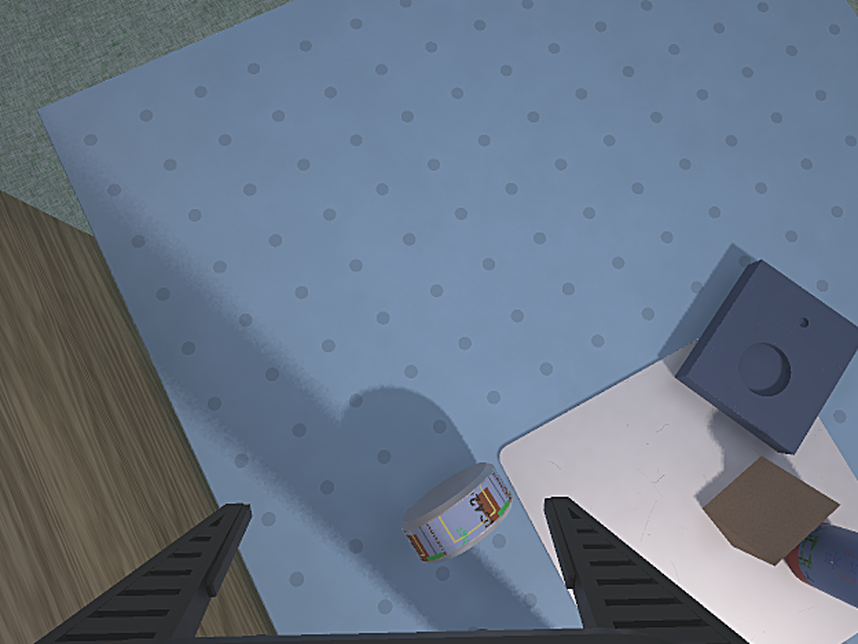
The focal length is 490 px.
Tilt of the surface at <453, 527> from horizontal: 8 deg
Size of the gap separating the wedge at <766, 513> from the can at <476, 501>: 17.8 cm
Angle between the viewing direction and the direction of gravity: 9 deg
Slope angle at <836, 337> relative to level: 0 deg
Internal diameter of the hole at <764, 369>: 4.7 cm
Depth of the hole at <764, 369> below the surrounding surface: 0.6 cm
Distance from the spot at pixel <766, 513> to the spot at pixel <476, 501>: 25.0 cm
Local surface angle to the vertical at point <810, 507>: 38 deg
